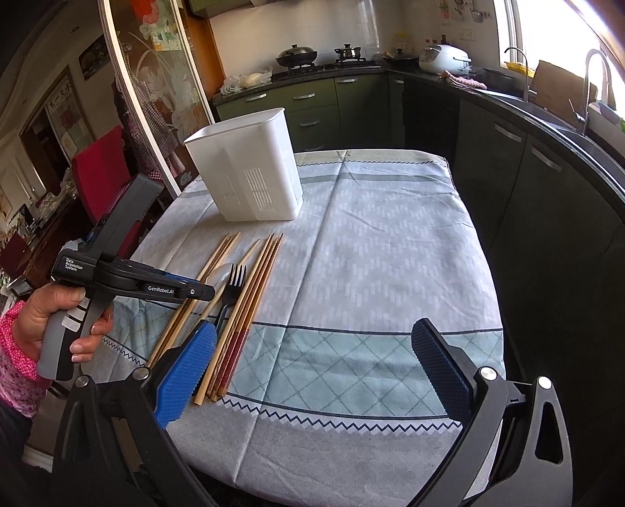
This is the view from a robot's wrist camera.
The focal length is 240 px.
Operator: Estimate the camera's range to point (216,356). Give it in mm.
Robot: 227 millimetres
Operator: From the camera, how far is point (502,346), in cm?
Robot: 17.3 centimetres
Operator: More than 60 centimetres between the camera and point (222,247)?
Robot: No
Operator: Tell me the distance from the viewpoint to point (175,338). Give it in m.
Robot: 0.254 metres
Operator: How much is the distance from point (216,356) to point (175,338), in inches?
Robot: 2.9 inches
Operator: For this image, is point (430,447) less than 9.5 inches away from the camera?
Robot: Yes
